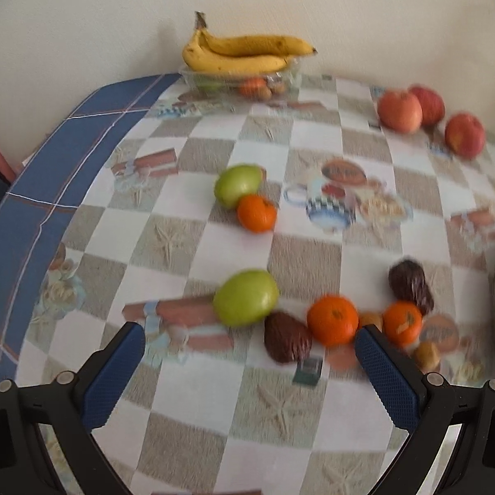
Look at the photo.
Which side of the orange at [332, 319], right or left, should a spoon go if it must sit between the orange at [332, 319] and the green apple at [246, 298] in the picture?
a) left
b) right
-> a
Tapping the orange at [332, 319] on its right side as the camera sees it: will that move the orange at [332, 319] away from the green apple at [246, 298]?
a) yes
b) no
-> b
